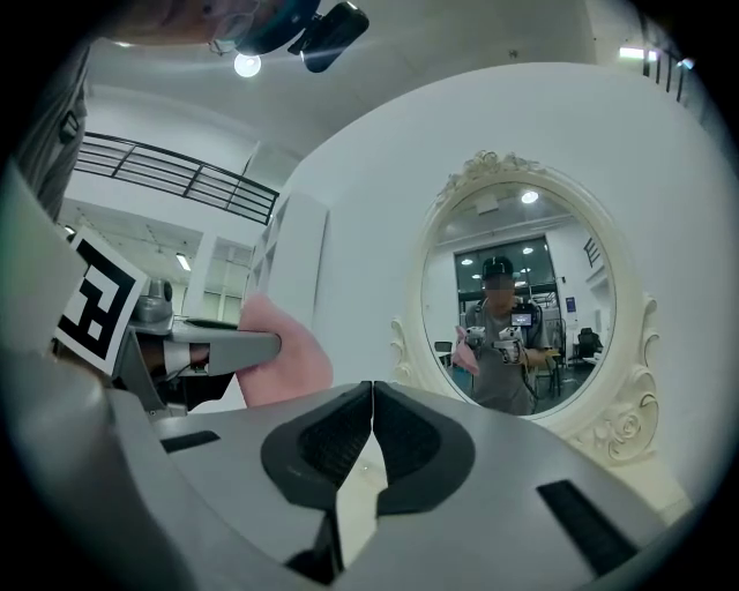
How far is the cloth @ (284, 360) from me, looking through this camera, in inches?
The camera is 6.7 in from the cloth @ (284, 360).
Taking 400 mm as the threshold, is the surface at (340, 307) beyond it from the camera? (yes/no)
yes
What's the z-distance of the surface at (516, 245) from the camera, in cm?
It's about 33.4 cm away.
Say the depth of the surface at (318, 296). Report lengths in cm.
The surface at (318, 296) sits about 92.9 cm away.
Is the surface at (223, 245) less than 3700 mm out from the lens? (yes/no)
yes
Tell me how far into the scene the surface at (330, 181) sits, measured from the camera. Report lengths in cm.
Maybe 119.4 cm.
